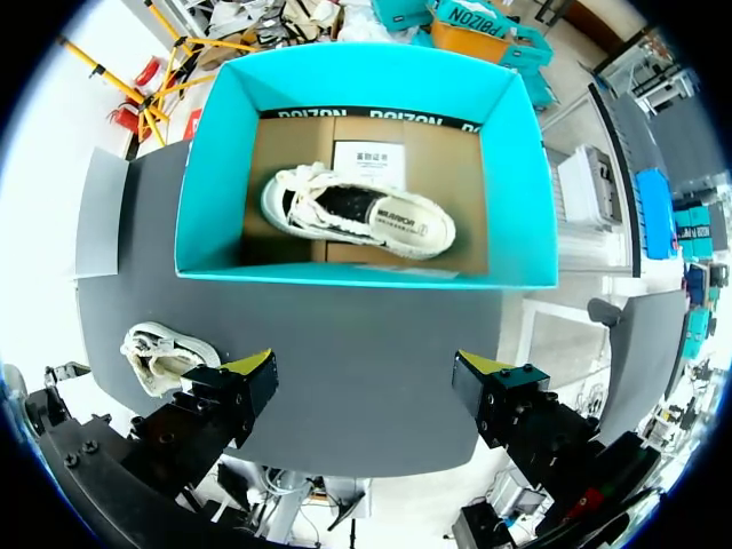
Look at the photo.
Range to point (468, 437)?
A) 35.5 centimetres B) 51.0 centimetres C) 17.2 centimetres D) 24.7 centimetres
A

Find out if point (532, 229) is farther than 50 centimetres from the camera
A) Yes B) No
B

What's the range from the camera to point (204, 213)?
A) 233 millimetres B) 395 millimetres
A

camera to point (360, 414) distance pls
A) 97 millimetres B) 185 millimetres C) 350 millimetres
C

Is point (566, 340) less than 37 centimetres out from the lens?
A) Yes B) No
B

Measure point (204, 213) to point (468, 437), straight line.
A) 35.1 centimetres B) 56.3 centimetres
B

